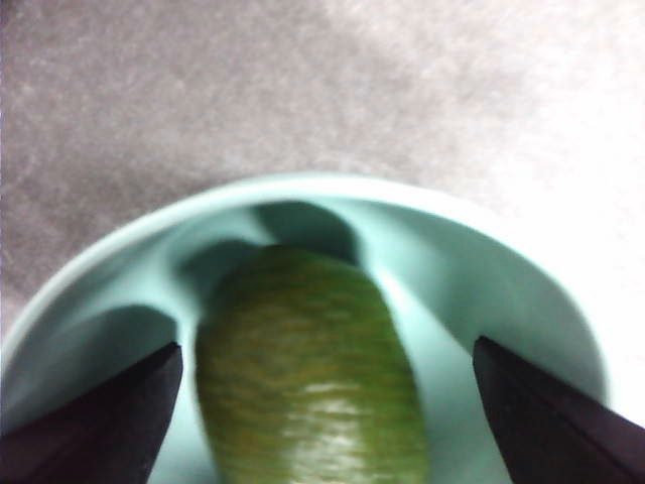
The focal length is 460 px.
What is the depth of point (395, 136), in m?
0.127
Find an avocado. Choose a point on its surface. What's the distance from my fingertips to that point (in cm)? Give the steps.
Where the fingertips would meet: pixel (333, 352), depth ≈ 12.3 cm
Avocado: pixel (307, 379), depth ≈ 9.3 cm
Forward = object depth - fingertip depth = 9.3 - 12.3 = -3.0 cm
Right of the fingertips ≈ -0.5 cm
Down from the fingertips ≈ -0.2 cm
Distance = √(forward² + right² + down²) = √((-3.0)² + (-0.5)² + (-0.2)²) = 3.0 cm
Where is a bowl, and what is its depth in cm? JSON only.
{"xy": [121, 251], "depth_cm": 11.8}
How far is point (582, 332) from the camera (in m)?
0.129
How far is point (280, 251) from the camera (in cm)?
10.8
